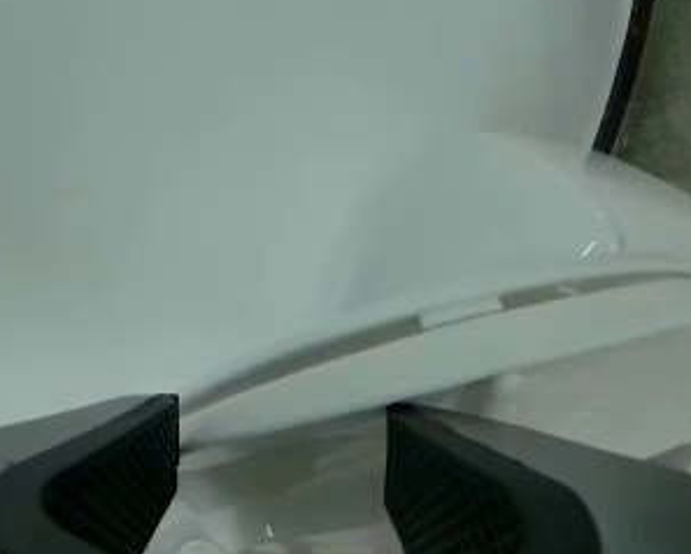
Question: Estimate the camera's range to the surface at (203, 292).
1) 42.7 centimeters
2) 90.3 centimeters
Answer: 1

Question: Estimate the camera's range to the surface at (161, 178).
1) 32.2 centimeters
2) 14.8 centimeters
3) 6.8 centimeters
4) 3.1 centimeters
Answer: 1

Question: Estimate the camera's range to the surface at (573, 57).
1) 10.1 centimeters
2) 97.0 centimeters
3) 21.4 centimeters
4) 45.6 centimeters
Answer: 4

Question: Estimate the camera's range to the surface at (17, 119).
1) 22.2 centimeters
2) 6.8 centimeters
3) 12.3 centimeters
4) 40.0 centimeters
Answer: 1

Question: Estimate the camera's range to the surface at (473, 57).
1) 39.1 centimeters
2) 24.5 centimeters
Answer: 1

